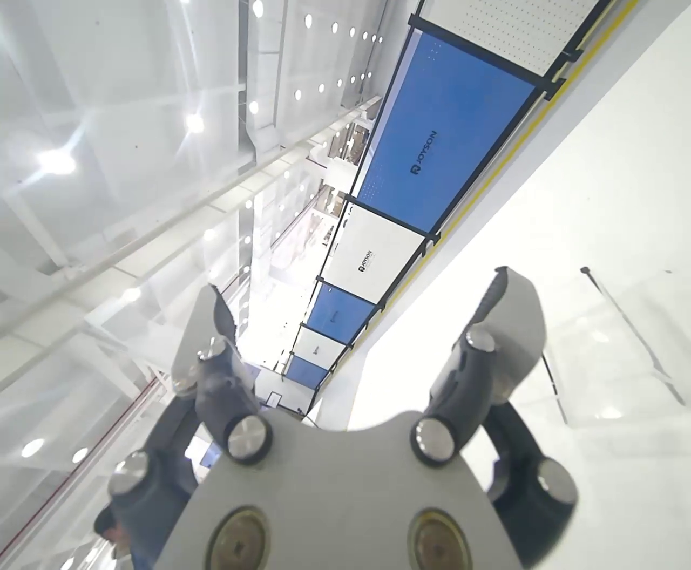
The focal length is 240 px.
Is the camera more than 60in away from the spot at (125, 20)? yep
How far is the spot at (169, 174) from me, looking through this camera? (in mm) 3123mm
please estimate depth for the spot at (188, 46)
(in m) 2.650m
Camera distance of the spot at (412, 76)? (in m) 1.515m
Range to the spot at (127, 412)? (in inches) 149.5in
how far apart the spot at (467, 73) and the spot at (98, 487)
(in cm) 675.0cm
